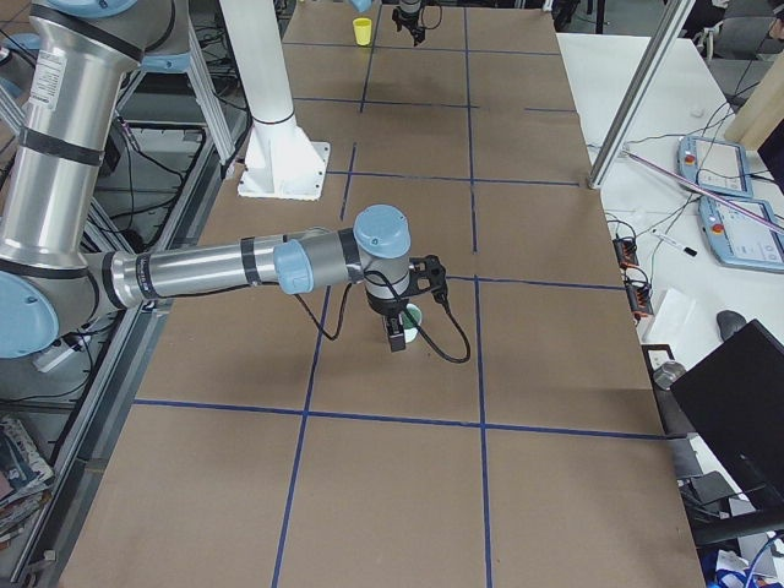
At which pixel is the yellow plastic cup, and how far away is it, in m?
(361, 25), 1.900 m
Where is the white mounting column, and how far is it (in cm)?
(278, 159), 135.9 cm
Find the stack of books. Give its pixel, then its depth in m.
(26, 478), 1.511 m
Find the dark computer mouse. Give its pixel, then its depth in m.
(728, 321), 1.250 m
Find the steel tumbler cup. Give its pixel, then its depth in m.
(667, 374), 1.084 m
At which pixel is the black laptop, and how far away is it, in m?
(735, 396), 0.826 m
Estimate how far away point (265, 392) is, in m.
1.05
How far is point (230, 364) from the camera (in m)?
1.09
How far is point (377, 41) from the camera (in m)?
1.96
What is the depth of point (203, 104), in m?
1.28
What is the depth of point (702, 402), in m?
0.92
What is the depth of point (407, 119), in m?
1.65
